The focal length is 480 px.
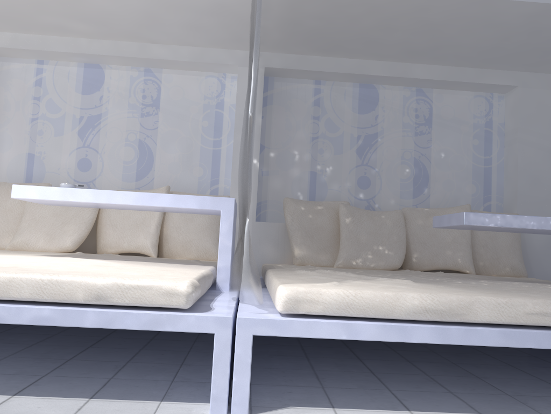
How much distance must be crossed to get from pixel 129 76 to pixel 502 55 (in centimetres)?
283

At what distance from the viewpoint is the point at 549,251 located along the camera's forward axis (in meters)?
3.66

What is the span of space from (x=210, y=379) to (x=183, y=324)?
468 mm

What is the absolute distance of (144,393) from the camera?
163 cm

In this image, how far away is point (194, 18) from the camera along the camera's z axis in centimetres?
316

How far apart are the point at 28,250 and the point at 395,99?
296 cm

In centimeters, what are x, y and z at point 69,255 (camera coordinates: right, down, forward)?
(-124, 29, 288)

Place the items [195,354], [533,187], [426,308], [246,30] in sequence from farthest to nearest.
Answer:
[533,187]
[246,30]
[195,354]
[426,308]

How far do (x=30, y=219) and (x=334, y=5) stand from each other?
2.43m

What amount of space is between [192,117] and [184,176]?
473 millimetres

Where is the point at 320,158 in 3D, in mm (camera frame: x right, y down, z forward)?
(360, -390, 3818)

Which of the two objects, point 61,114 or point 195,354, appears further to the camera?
point 61,114

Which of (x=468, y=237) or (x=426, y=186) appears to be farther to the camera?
(x=426, y=186)

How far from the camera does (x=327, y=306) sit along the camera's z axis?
1.52 metres

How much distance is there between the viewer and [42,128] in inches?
146

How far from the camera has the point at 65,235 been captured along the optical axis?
10.5 ft

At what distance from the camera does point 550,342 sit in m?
1.54

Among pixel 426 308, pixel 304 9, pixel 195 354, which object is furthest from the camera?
pixel 304 9

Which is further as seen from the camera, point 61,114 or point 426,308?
point 61,114

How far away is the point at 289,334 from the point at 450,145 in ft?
9.51

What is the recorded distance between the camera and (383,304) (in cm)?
153

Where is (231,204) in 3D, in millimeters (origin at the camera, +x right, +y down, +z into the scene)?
(-217, -14, 2330)

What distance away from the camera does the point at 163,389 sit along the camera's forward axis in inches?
66.5
